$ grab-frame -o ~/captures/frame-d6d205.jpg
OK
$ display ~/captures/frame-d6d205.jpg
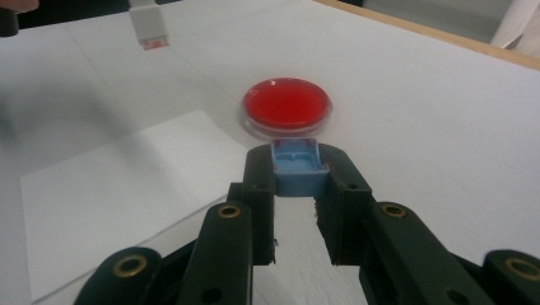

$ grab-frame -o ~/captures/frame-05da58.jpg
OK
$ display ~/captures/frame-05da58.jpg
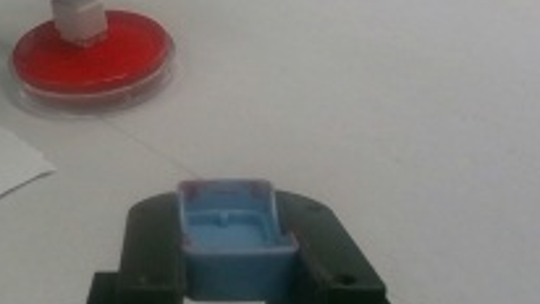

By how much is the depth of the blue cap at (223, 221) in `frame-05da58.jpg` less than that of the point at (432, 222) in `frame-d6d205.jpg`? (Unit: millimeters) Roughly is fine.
68 millimetres
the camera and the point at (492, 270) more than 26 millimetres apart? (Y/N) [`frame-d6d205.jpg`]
Y
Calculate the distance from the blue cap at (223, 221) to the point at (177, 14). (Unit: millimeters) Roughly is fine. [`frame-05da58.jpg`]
253 millimetres
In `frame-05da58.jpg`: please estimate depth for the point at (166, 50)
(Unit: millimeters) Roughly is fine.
270 millimetres
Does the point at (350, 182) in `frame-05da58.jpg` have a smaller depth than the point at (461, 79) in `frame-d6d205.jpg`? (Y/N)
Y
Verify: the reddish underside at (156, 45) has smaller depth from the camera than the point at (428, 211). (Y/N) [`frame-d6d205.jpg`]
Y
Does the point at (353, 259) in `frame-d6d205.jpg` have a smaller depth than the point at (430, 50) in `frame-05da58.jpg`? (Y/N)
Y
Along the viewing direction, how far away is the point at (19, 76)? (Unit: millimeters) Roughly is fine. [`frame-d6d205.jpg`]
310 millimetres
